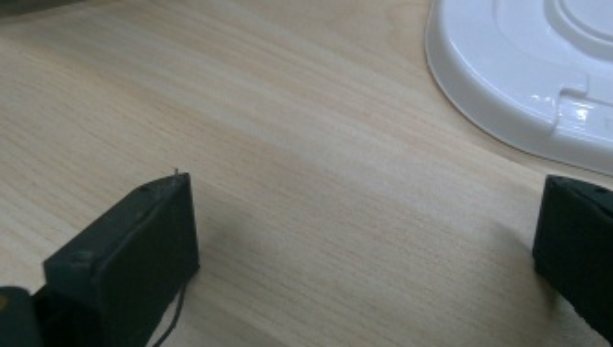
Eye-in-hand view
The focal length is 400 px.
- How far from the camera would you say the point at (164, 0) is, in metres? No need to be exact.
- ~0.15 metres
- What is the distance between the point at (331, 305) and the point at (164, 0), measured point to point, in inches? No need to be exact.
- ~5 inches
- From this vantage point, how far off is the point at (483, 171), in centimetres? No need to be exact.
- ~11 centimetres
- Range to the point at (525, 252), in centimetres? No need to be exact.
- ~10 centimetres
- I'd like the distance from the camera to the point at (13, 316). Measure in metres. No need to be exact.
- ~0.05 metres
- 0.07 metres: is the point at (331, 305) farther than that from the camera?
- yep
